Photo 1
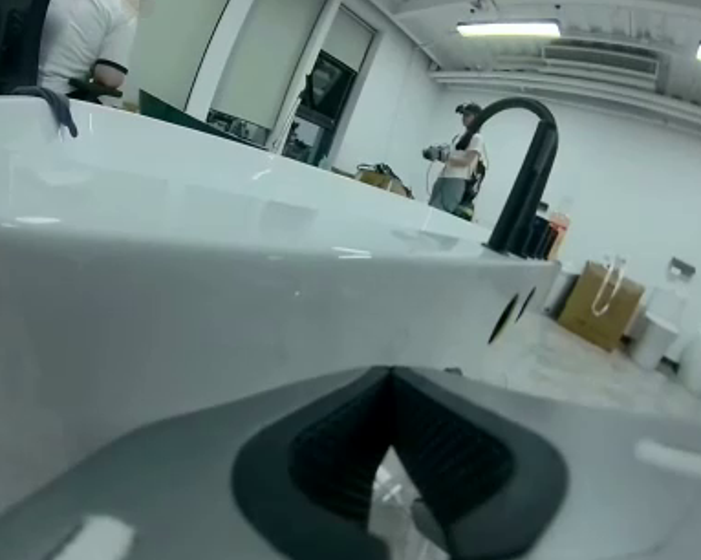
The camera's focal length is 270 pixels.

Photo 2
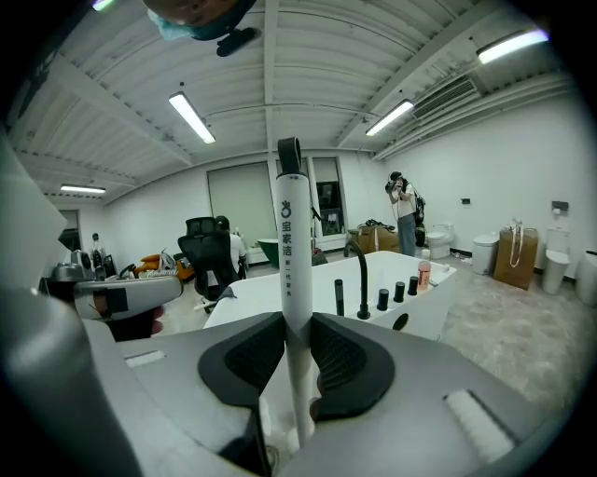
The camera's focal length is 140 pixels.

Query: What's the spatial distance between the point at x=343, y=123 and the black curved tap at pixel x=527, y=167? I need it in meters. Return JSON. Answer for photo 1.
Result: {"result_m": 3.40}
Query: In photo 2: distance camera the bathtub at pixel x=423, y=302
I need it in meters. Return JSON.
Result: {"result_m": 0.53}
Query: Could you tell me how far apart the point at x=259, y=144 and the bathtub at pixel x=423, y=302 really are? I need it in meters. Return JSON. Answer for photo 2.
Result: {"result_m": 3.61}
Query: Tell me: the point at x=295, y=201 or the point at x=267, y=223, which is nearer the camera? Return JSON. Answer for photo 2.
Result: {"result": "point at x=295, y=201"}
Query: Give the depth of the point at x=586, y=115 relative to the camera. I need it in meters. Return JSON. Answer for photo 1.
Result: {"result_m": 2.17}
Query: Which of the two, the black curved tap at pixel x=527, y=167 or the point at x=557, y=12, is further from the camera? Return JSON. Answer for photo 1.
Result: {"result": "point at x=557, y=12"}
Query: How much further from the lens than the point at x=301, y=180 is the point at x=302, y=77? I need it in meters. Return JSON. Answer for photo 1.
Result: {"result_m": 1.72}
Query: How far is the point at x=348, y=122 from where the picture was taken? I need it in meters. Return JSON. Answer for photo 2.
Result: {"result_m": 2.25}
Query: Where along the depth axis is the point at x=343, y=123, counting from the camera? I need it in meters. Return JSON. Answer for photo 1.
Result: {"result_m": 3.14}
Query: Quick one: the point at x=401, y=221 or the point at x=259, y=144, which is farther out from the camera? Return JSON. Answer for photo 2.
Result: {"result": "point at x=259, y=144"}
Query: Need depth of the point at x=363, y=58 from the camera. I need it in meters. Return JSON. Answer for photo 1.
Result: {"result_m": 2.82}
